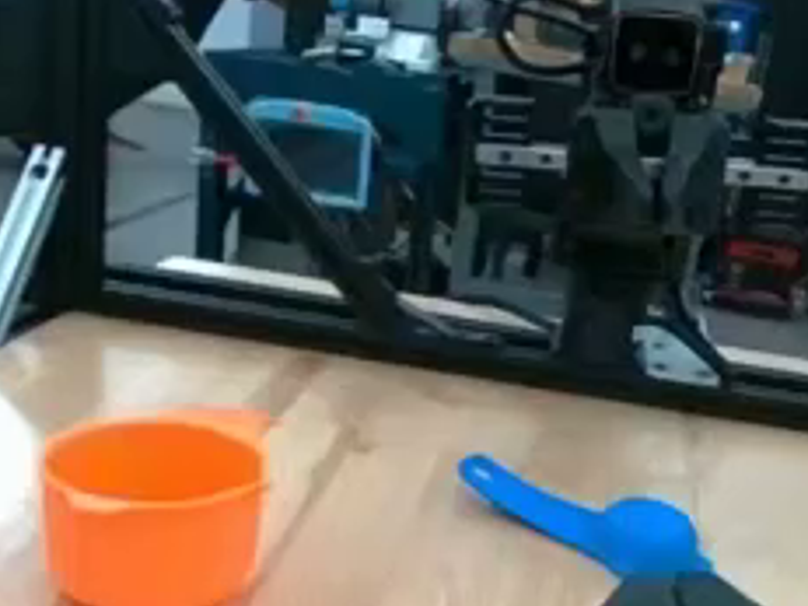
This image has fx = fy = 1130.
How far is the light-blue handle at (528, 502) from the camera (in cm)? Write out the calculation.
Physical span ≈ 8.0 cm
Edge pixels: (458, 466), (598, 538)
Span in the image = √((598 - 458)² + (538 - 466)²) = 157 px
Distance = focal length × physical span / span in the image = 1130 × 8.0 / 157 = 57.6 cm
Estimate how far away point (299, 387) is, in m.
0.683
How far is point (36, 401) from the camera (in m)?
0.604
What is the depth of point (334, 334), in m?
0.751
